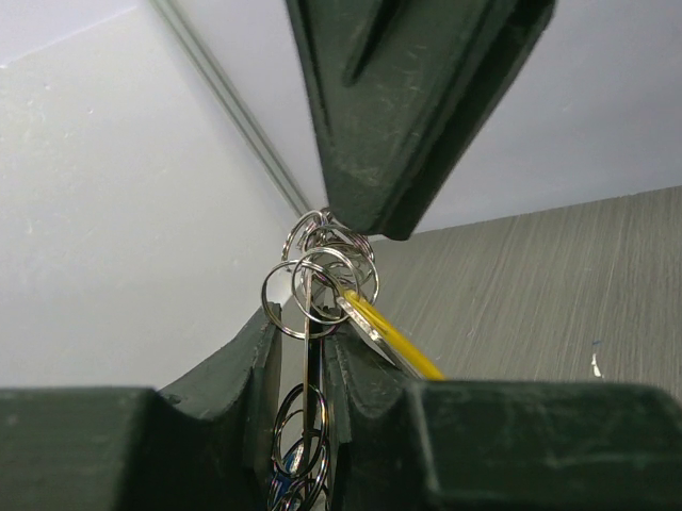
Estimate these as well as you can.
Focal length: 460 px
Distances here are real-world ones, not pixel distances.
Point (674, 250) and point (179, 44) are eighty-one centimetres apart.
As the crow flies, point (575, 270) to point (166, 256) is sixty centimetres.
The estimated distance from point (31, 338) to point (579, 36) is seventy-nine centimetres.
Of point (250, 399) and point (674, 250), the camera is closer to point (250, 399).
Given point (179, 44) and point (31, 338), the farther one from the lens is point (179, 44).
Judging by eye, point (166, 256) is seventy-six centimetres from the camera.
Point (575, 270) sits fifty-five centimetres from the camera.
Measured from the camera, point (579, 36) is fifty-five centimetres away.
